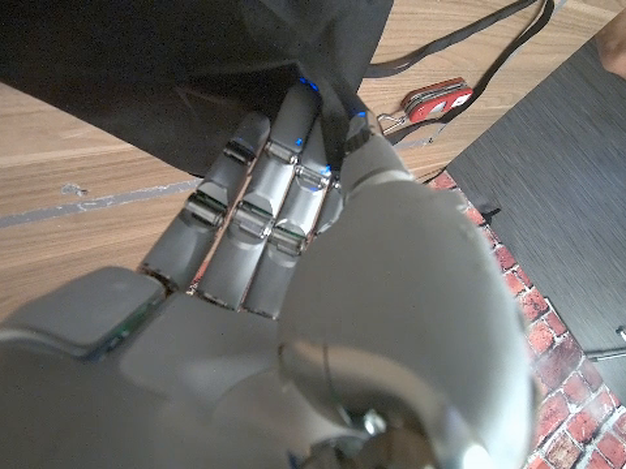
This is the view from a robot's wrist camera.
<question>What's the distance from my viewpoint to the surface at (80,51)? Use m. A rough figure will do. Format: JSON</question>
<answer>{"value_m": 0.17}</answer>
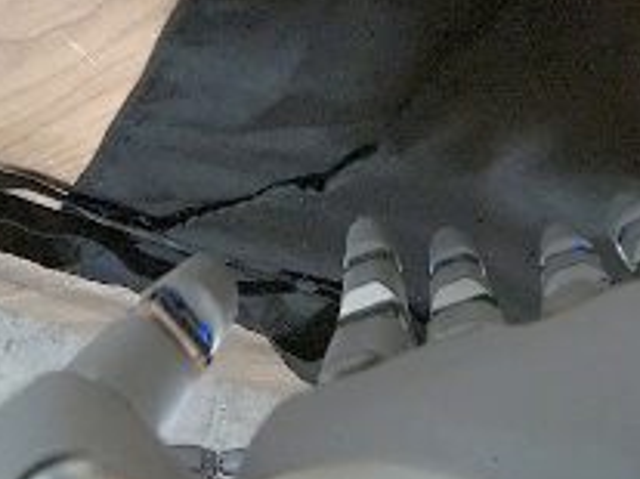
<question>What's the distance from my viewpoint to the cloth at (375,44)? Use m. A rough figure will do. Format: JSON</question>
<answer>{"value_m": 0.17}</answer>
